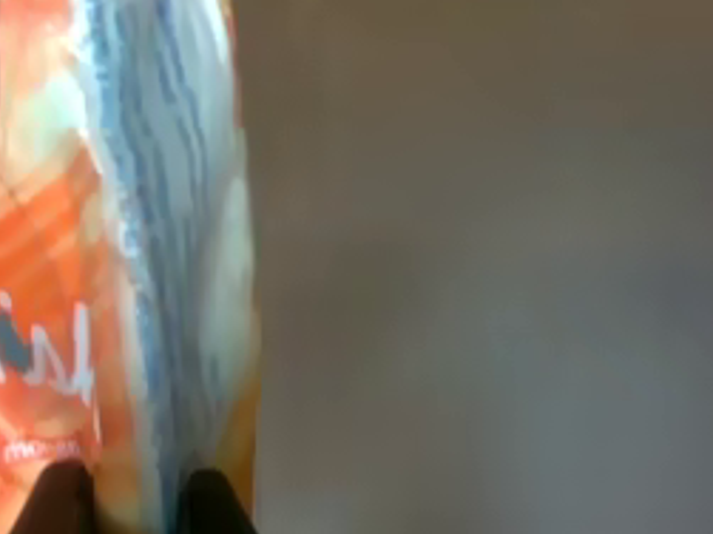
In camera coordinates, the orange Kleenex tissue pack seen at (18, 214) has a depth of 8.8 cm.
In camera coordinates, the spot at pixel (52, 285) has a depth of 8.8 cm.
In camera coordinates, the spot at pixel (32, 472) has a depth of 9.5 cm.
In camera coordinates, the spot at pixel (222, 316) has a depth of 10.0 cm.
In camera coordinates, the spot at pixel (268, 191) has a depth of 37.8 cm.
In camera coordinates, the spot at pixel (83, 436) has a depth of 8.9 cm.
